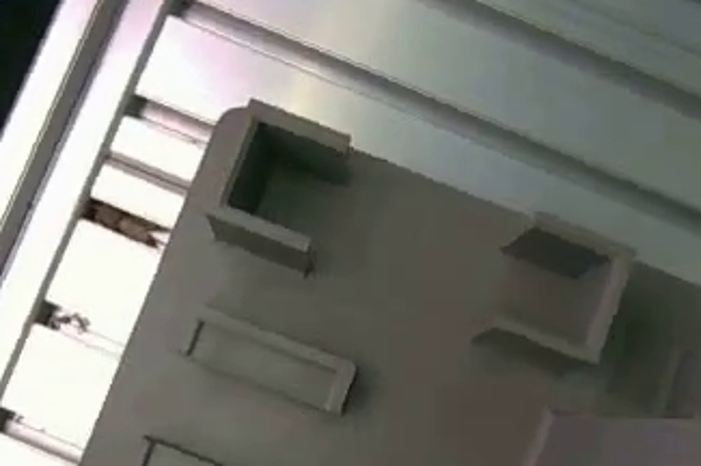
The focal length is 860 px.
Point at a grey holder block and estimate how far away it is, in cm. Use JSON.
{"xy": [566, 275], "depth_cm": 29.2}
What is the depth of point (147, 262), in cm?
30.0
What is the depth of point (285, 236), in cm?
25.6
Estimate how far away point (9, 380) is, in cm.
29.9
